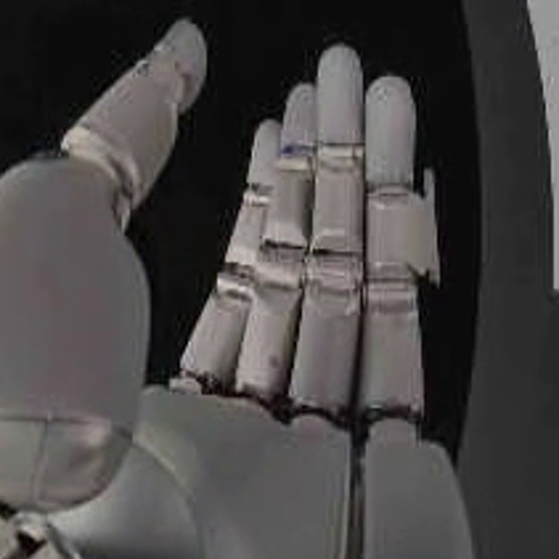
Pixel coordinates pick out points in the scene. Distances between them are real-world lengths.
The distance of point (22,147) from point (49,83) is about thirteen centimetres.
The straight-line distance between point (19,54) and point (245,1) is fifty-four centimetres.
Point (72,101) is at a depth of sixty-one centimetres.
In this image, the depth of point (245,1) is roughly fifty-three centimetres.
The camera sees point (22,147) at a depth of sixty centimetres.
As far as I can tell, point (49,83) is sixty-one centimetres from the camera.
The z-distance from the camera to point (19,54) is sixty centimetres.
